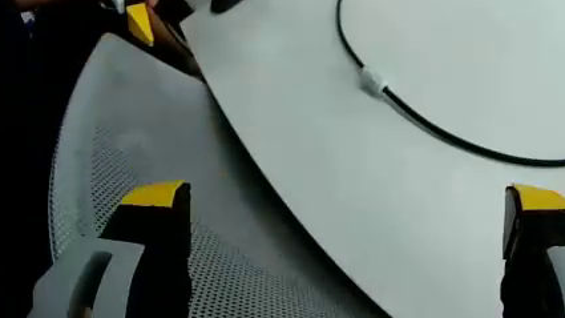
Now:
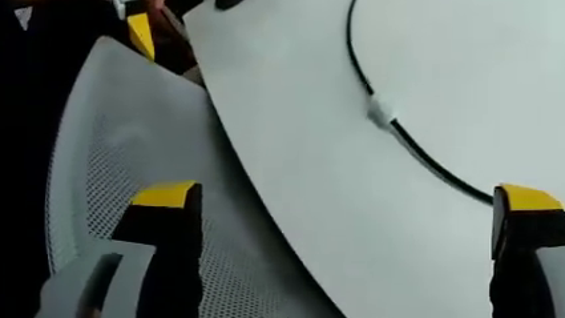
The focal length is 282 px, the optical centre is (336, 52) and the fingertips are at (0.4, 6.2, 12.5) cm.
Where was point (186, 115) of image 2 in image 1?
[187, 109]
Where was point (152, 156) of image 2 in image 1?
[154, 151]
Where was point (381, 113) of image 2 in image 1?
[372, 83]
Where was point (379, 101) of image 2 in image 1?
[370, 72]
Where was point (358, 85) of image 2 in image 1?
[349, 62]
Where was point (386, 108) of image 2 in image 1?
[377, 78]
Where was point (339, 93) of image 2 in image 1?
[332, 73]
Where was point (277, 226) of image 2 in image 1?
[283, 207]
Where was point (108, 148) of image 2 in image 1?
[111, 146]
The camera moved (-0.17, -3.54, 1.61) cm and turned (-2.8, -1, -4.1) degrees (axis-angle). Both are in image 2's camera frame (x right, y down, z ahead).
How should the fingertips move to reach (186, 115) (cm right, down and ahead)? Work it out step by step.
In image 1: (187, 109)
Lens distortion: too large to triangulate
Estimated depth ≈ 30.1 cm
Right of the camera ≈ -18.2 cm
Down from the camera ≈ 7.6 cm
Offset = (right, down, depth) − fingertips = (-18.2, 7.6, 30.1) − (0.4, 6.2, 12.5) = (-18.6, 1.4, 17.6) cm
Would the fingertips close on that exact spot? no
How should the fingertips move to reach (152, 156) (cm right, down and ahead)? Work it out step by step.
In image 1: (154, 151)
Lens distortion: too large to triangulate
Estimated depth ≈ 21.6 cm
Right of the camera ≈ -17.9 cm
Down from the camera ≈ 10.1 cm
Offset = (right, down, depth) − fingertips = (-17.9, 10.1, 21.6) − (0.4, 6.2, 12.5) = (-18.3, 3.9, 9.1) cm
Would the fingertips close on that exact spot? no
